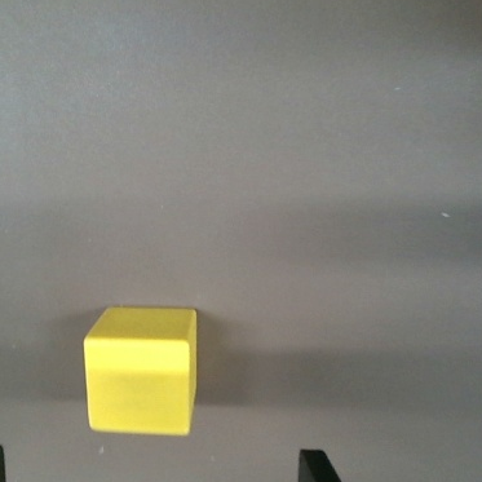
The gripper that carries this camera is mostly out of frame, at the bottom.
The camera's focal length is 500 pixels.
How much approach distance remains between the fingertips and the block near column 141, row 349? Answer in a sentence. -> The remaining forward travel before the fingers are even with the block near column 141, row 349 is 73 mm.
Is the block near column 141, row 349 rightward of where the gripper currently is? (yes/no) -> no
